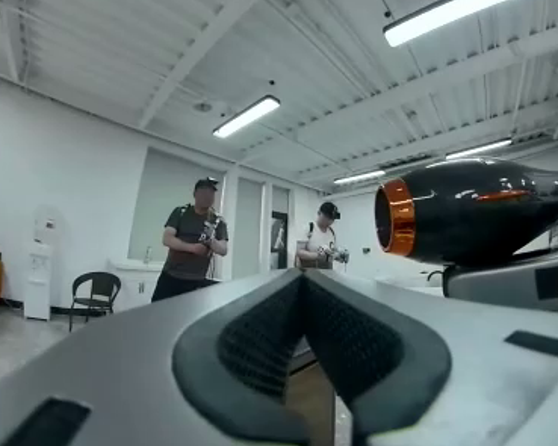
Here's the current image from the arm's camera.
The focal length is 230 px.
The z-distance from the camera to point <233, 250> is 15.1 feet.
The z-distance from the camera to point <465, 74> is 5.3 feet.
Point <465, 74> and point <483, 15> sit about 2.3 feet from each other.
